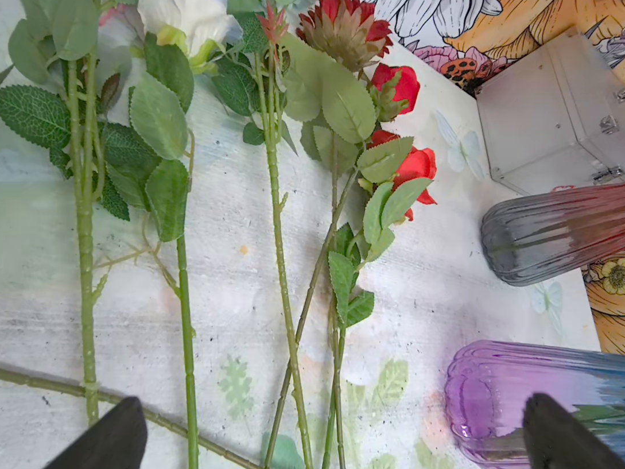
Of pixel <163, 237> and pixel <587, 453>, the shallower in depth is pixel <587, 453>.
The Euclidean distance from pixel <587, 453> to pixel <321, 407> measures 0.233 metres.
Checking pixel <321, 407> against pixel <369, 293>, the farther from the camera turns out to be pixel <369, 293>.
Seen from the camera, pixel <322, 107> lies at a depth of 0.333 metres.
